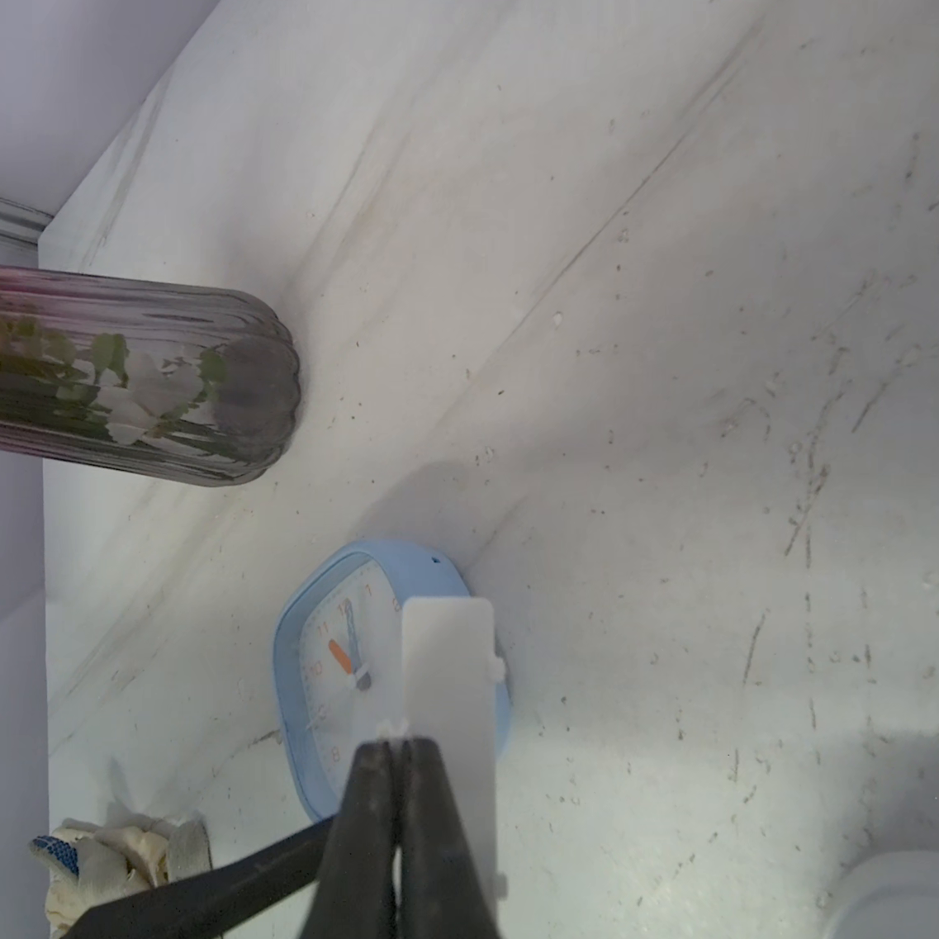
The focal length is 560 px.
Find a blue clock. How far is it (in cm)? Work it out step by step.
Position in the image: (339, 629)
Opposite edges: (289, 761), (409, 542)
Size in the image = √((409 - 289)² + (761 - 542)²) = 250 px
Actual size ≈ 9.9 cm
Distance from the camera = focal length × actual size / size in the image = 560 × 9.9 / 250 = 22.2 cm
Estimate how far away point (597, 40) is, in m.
0.199
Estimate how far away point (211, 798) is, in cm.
34.7
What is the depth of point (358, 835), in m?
0.071
